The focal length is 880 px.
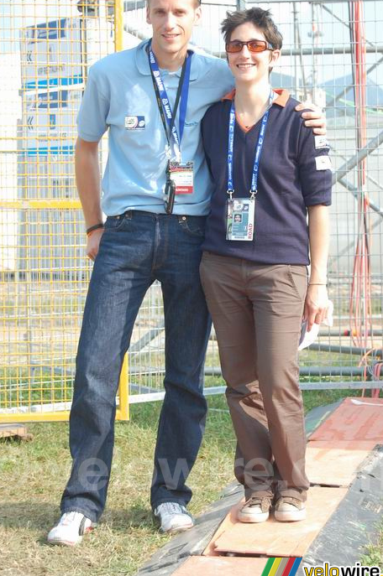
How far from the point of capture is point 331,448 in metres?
4.76

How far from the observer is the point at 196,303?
373 centimetres

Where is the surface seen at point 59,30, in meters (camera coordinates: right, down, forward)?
(-0.79, -1.54, 5.24)

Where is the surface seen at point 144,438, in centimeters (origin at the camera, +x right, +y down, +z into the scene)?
(-29, 93, 545)

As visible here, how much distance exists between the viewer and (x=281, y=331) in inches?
136

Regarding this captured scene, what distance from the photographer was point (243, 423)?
3.65 metres

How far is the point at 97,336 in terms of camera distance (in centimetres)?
368

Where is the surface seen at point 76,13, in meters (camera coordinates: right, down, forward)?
(-0.69, -1.66, 5.31)

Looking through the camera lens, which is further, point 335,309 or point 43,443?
point 335,309

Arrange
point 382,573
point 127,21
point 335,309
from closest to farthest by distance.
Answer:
point 382,573, point 127,21, point 335,309

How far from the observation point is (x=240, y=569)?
316cm

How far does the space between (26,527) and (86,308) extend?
40.7 inches

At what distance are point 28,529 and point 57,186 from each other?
2.12m

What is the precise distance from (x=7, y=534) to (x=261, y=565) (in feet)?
4.06

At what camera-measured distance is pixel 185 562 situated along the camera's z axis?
10.7 ft

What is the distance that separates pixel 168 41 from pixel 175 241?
81cm

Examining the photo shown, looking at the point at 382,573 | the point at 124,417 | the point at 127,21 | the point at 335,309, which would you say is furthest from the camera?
the point at 335,309

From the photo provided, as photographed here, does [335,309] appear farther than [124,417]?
Yes

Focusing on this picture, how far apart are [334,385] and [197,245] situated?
9.00 feet

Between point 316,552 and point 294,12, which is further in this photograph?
point 294,12

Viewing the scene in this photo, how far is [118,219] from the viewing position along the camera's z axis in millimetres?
3659

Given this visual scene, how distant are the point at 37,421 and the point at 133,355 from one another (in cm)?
127

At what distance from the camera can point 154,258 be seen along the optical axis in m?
3.62
